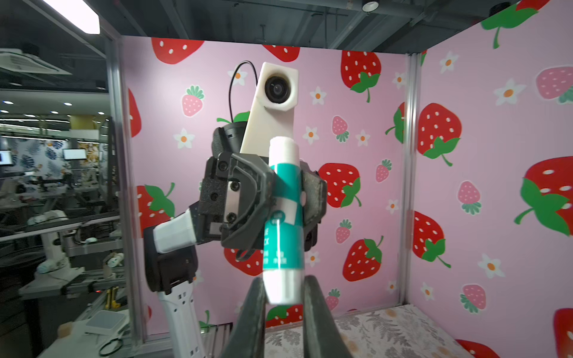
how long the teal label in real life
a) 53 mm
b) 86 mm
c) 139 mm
a) 53 mm
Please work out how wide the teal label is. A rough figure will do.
18 mm
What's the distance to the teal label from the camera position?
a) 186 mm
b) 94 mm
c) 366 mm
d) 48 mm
b) 94 mm
